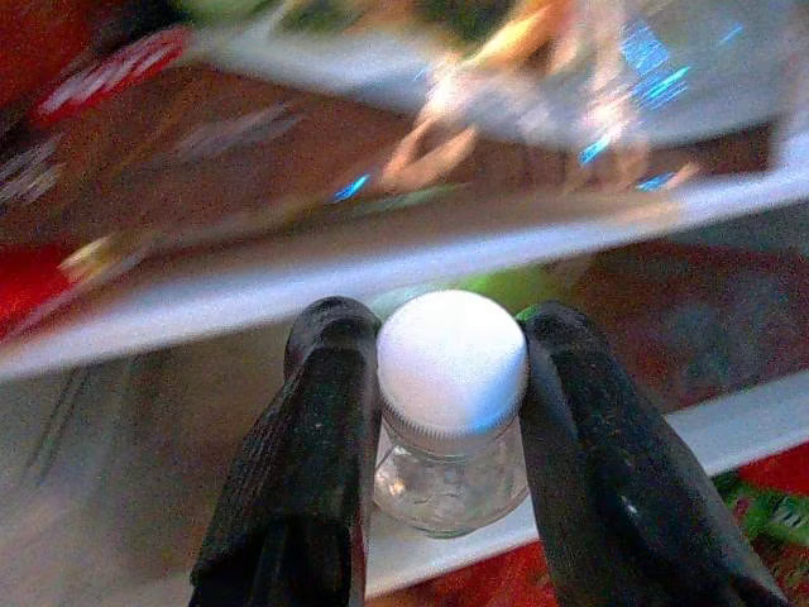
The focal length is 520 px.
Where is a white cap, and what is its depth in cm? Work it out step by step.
Position in the image: (450, 348)
Edges: (451, 291), (451, 453)
Apparent span = 453 − 291 = 162 px
Real span ≈ 2.9 cm
Depth = focal length × real span / apparent span = 520 × 2.9 / 162 = 9.3 cm
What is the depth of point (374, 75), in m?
0.11
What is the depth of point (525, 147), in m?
0.11
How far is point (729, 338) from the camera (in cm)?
36.4
